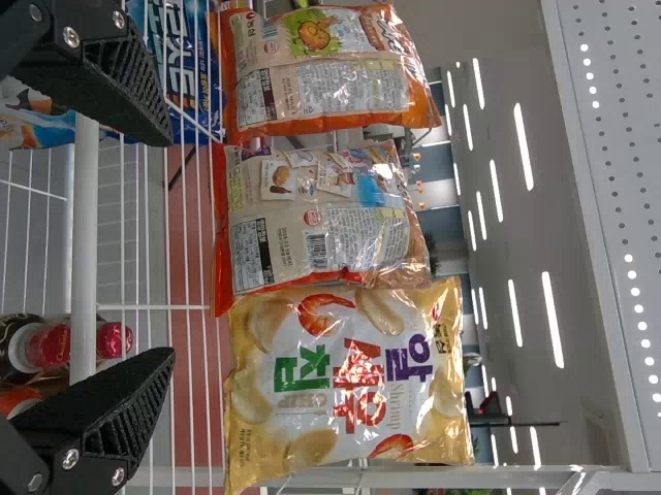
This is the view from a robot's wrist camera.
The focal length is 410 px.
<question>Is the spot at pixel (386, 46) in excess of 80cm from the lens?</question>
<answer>no</answer>
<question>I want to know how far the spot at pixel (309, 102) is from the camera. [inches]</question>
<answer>15.8in or so.</answer>
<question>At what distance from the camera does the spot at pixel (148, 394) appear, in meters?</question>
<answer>Approximately 0.136m.</answer>
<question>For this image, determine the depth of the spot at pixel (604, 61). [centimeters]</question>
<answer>Somewhere near 39.8cm.</answer>
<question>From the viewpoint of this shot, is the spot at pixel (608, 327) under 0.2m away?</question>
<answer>no</answer>
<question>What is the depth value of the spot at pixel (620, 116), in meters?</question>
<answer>The spot at pixel (620, 116) sits about 0.389m away.</answer>
